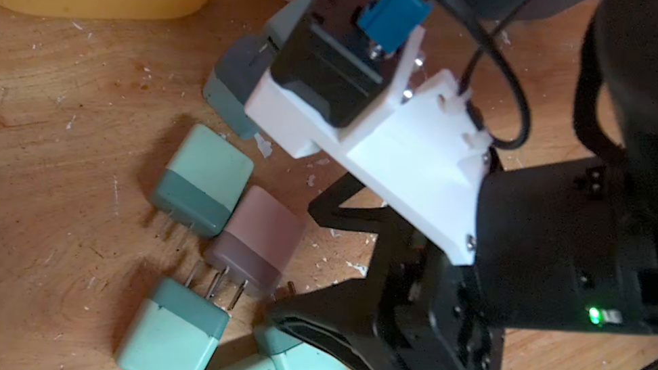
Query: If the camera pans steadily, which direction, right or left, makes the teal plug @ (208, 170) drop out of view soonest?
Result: right
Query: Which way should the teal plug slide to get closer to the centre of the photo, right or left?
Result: right
